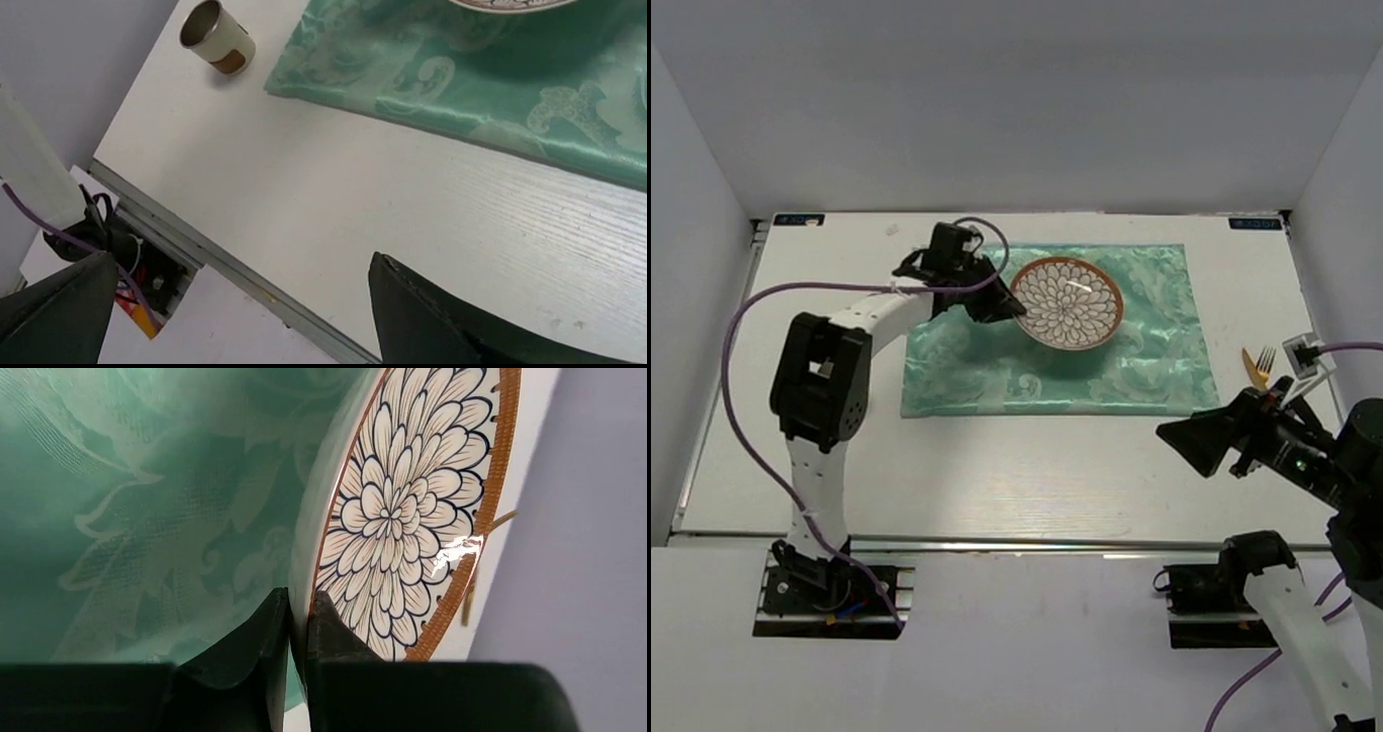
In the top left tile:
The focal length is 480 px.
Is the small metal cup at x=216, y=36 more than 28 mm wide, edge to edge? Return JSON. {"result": true}
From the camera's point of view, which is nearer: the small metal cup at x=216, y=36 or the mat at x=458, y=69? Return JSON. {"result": "mat"}
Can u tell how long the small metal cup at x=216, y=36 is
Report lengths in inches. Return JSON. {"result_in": 4.2}
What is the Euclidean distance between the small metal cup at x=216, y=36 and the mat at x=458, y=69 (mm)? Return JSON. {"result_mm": 315}
